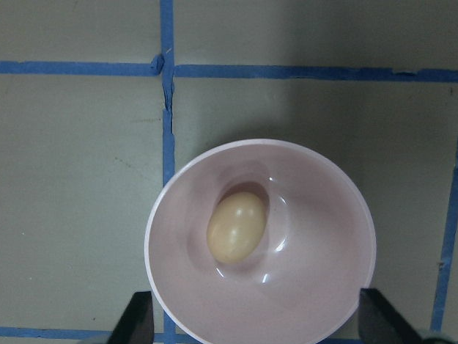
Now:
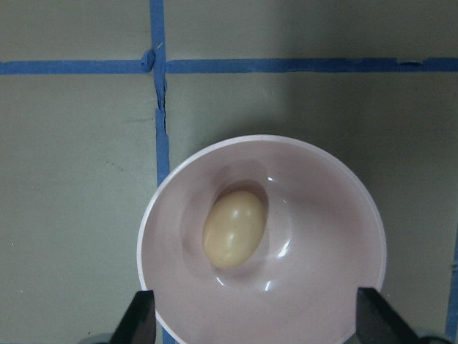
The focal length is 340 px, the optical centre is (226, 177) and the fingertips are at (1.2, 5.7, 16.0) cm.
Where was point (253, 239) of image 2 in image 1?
[255, 236]
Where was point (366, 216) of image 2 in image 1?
[358, 216]
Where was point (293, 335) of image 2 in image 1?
[288, 324]
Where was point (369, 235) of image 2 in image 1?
[361, 233]
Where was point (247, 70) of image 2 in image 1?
[251, 75]
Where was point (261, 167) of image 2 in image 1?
[263, 168]
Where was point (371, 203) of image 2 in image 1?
[364, 204]
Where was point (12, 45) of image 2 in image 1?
[28, 46]
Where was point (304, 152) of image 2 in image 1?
[303, 156]
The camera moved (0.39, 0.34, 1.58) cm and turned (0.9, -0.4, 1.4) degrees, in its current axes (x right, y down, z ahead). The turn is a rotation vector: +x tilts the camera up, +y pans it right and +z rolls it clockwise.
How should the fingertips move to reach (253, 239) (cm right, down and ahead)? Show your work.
Match in image 1: (255, 236)
Lens distortion: small
Corrected for the turn = (255, 236) rotated by (-0.9, 0.4, -1.4) degrees = (259, 241)
Parallax in x = 259 - 253 = 6 px, too small to triangulate
Estimated depth ≈ 24.3 cm
Right of the camera = (x - centre x) × depth / focal length = (253 - 226) × 24.3 / 340 = 1.9 cm
Down from the camera = (y - centre y) × depth / focal length = (239 - 177) × 24.3 / 340 = 4.4 cm
From the fingertips = (right, down, depth) - fingertips = (1.9, 4.4, 24.3) - (1.2, 5.7, 16.0) = (0.7, -1.3, 8.3) cm
If I closed now, would that point be between the fingertips? no
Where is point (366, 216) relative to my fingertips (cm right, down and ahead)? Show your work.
Match in image 1: (358, 216)
Lens distortion: small
Corrected for the turn = (358, 216) rotated by (-0.9, 0.4, -1.4) degrees = (362, 218)
Parallax in x = 362 - 366 = -4 px, too small to triangulate
Estimated depth ≈ 20.5 cm
Right of the camera = (x - centre x) × depth / focal length = (366 - 226) × 20.5 / 340 = 8.4 cm
Down from the camera = (y - centre y) × depth / focal length = (216 - 177) × 20.5 / 340 = 2.4 cm
From the fingertips = (right, down, depth) - fingertips = (8.4, 2.4, 20.5) - (1.2, 5.7, 16.0) = (7.2, -3.3, 4.5) cm
If I closed now, would that point be between the fingertips? no
